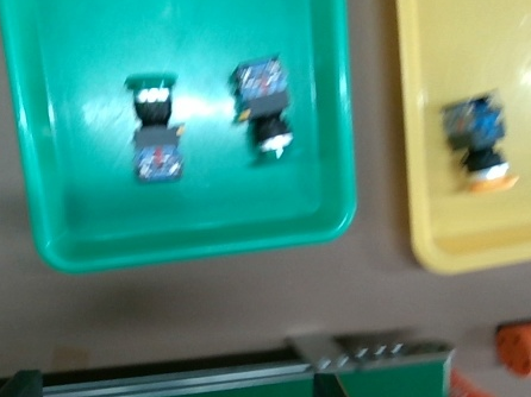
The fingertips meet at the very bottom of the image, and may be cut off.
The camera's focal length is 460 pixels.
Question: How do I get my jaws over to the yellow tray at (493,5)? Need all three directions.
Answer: Right 25.0 cm, up 21.3 cm, forward 24.5 cm

